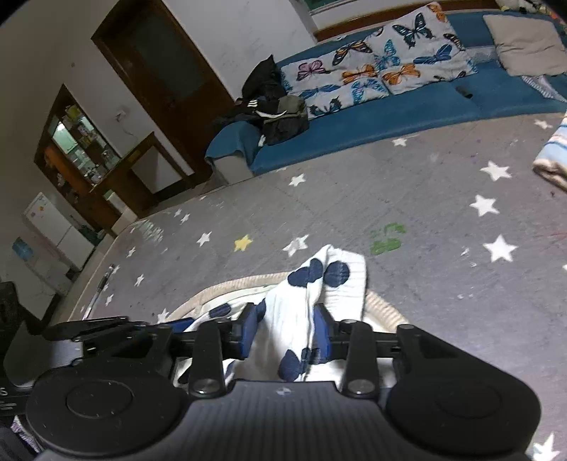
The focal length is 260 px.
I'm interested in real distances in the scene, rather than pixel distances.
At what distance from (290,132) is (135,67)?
75.24 inches

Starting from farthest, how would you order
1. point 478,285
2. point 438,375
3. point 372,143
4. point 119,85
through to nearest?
point 119,85 → point 372,143 → point 478,285 → point 438,375

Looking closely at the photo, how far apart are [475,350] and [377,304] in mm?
77

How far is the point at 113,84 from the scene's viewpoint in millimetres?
1858

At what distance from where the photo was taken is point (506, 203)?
6.20 inches

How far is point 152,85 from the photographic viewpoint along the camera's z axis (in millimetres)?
2008

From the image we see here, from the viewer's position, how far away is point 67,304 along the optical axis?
297.5 cm

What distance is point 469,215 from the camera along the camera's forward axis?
0.569 feet

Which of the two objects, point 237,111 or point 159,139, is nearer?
point 237,111

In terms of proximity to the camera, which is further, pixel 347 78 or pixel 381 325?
pixel 347 78

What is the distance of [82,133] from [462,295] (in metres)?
4.057

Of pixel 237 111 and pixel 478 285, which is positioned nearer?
pixel 478 285

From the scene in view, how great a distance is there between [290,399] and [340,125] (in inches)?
51.49

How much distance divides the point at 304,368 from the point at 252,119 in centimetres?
142.5

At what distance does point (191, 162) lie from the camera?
2.567 meters

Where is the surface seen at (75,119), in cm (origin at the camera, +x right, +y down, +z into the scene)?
(-267.1, -162.1, 231.1)

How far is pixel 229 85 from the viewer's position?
1.790 metres

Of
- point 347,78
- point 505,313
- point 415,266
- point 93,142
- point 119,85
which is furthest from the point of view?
point 93,142

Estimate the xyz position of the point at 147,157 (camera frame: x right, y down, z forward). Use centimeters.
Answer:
(-151.3, -98.9, 256.5)

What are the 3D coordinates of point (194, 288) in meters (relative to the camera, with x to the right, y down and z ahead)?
(-0.102, 0.050, 0.290)

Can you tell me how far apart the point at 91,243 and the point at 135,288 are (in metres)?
4.678

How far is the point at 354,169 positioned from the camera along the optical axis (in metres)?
0.290

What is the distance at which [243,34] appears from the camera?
4.673 feet
